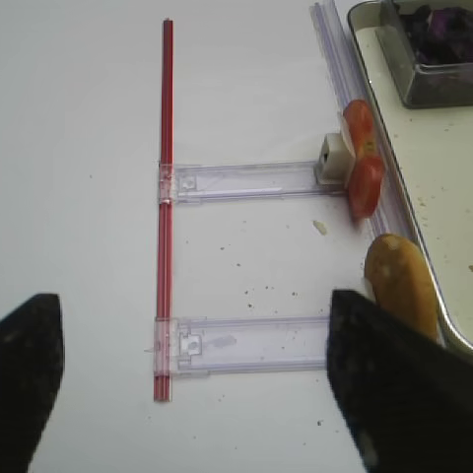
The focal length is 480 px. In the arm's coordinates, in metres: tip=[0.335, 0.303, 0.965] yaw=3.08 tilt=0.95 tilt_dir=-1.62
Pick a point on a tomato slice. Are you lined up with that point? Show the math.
Tomato slice: pixel (367, 176)
Going straight down, the gripper lands at: (200, 449)
Error right in the image ~ 0.121 m
Error up in the image ~ 0.164 m
Image right, in the arm's axes = (cos(yaw), sin(yaw)) = (cos(3.08), sin(3.08)) = (-0.998, 0.062)
Image up, in the arm's axes = (-sin(yaw), cos(yaw)) = (-0.062, -0.998)
Move = error right * image right + error up * image up = 0.121 * (-0.998, 0.062) + 0.164 * (-0.062, -0.998) = (-0.131, -0.156) m
Target = tip + move = (0.335, 0.303) + (-0.131, -0.156) = (0.204, 0.147) m
Distance to move = sqrt((-0.131)**2 + (-0.156)**2) = 0.204 m
Lined up (within 0.02 m)? 0.204 >= 0.02, so no
